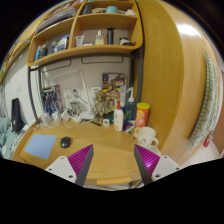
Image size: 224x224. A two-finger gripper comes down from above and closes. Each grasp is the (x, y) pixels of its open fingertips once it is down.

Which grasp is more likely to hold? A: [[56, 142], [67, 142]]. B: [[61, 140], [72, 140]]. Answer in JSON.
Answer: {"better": "B", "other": "finger_hits_object"}

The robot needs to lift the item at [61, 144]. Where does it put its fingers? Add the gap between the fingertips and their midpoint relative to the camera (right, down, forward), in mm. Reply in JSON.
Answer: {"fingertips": [[60, 143], [71, 142]], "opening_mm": 82, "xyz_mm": [-282, 192, 453]}

